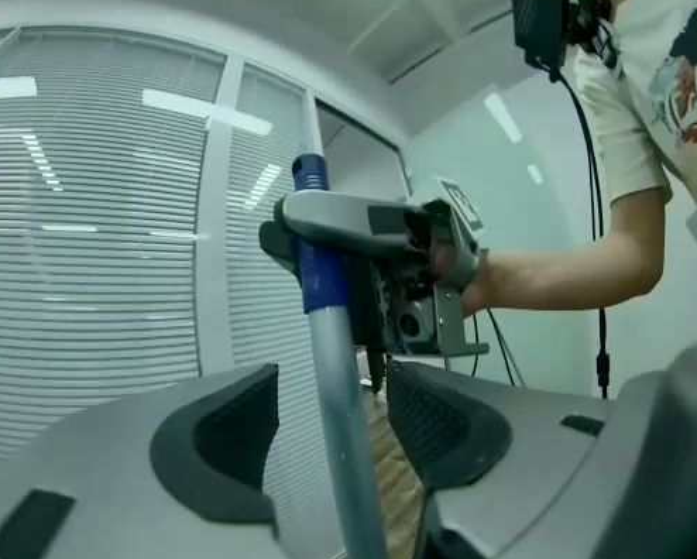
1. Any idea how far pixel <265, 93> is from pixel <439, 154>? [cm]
approx 131cm
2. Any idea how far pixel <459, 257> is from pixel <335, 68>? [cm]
approx 209cm
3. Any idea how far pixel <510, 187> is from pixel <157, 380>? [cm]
approx 191cm
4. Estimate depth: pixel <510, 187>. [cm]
About 113cm.
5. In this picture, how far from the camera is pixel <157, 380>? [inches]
Approximately 17in.
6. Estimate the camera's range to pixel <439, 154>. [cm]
About 144cm from the camera.
